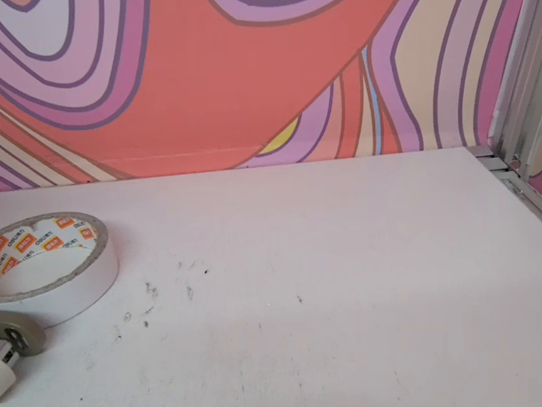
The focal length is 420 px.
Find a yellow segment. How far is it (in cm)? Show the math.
Pixel: (283, 136)
Edges: (266, 153), (298, 121)
Size in pixels = sqrt((298 - 266)**2 + (153 - 121)**2) = 45 px
True size ~ 4.6 cm
Depth = focal length * true size / size in pixels = 420 * 4.6 / 45 = 42.9 cm
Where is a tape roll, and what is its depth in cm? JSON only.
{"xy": [40, 268], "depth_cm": 30.4}
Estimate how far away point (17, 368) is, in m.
0.238
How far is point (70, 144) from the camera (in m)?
0.415
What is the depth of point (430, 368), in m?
0.234
